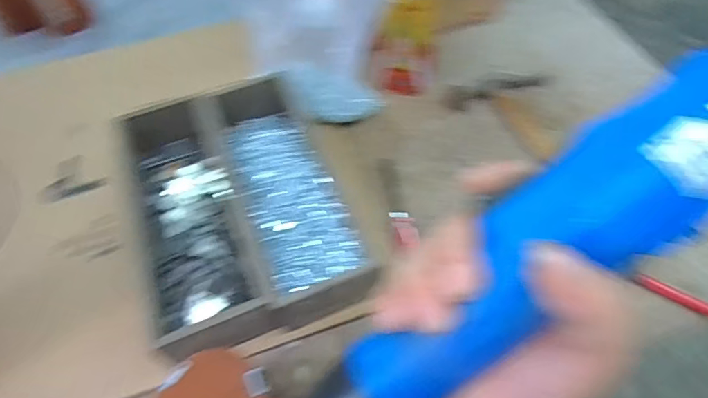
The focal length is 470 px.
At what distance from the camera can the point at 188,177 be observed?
0.530 metres

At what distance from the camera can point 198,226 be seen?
1.554ft

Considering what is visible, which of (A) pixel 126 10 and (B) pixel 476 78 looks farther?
(A) pixel 126 10

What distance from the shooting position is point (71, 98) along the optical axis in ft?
2.118

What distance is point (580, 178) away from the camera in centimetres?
16.6

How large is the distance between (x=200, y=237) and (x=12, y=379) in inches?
8.21

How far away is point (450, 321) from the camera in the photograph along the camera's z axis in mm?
167

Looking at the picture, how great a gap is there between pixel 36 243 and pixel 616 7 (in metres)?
2.123

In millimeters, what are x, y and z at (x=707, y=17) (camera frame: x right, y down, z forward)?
(1396, -716, 1837)

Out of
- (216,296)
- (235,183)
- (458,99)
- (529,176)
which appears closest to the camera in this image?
(529,176)

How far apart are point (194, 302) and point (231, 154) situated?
0.176 metres

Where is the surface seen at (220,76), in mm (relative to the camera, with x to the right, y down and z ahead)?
(-231, -213, 807)

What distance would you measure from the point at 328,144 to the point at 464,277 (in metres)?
0.430

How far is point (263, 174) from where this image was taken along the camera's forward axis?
497 mm

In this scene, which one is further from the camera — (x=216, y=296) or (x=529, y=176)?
(x=216, y=296)

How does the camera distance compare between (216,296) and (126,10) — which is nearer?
(216,296)

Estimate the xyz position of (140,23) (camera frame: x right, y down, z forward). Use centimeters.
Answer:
(-37.1, -30.4, 80.8)

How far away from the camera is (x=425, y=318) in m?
0.169

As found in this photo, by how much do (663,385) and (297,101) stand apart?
0.970 metres

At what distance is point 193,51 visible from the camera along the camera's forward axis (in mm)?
767

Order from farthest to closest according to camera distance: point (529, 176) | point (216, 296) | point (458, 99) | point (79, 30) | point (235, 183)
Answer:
point (79, 30)
point (458, 99)
point (235, 183)
point (216, 296)
point (529, 176)

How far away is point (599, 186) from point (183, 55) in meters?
0.732

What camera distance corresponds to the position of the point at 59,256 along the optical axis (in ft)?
1.641
